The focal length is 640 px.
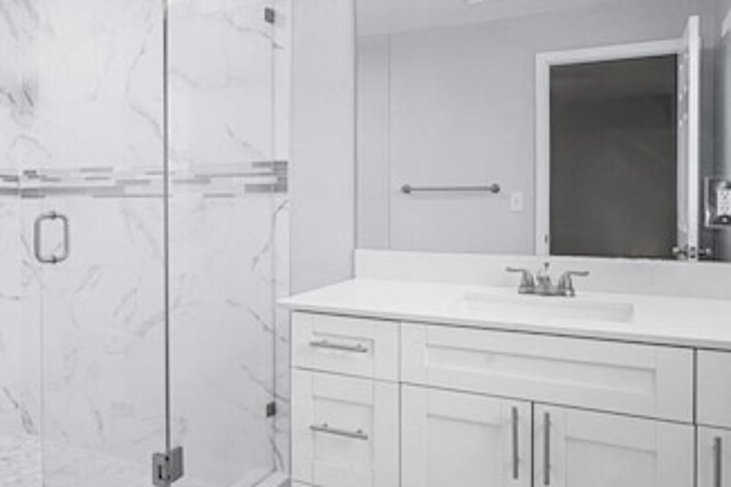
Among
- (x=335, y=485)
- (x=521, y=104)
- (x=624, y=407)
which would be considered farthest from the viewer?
(x=521, y=104)

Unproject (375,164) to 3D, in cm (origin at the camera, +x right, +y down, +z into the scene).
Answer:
(3, -29, 238)

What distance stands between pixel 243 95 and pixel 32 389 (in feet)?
4.92

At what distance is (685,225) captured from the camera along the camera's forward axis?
2.03m

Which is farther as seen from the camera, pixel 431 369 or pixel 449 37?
pixel 449 37

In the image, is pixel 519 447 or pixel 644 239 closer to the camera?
pixel 519 447

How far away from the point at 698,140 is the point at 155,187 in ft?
5.43

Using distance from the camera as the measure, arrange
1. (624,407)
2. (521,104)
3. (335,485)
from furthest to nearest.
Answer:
(521,104) > (335,485) > (624,407)

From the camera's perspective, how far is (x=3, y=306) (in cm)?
270

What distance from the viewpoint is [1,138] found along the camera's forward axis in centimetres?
260

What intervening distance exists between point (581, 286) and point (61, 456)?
190 centimetres

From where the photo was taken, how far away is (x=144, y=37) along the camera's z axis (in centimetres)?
201

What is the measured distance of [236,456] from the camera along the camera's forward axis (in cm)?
239

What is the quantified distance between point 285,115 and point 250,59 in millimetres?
262

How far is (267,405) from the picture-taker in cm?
260

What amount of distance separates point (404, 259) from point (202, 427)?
3.04ft

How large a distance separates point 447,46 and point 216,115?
850mm

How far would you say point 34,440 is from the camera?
254 cm

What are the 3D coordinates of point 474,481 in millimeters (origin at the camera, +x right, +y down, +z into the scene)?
(260, 589, 1684)

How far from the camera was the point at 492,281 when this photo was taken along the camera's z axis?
2235mm

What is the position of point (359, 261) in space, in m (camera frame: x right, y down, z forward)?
(-0.03, 0.06, 2.42)

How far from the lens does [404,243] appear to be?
7.71ft

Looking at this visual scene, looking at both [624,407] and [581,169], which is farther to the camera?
[581,169]
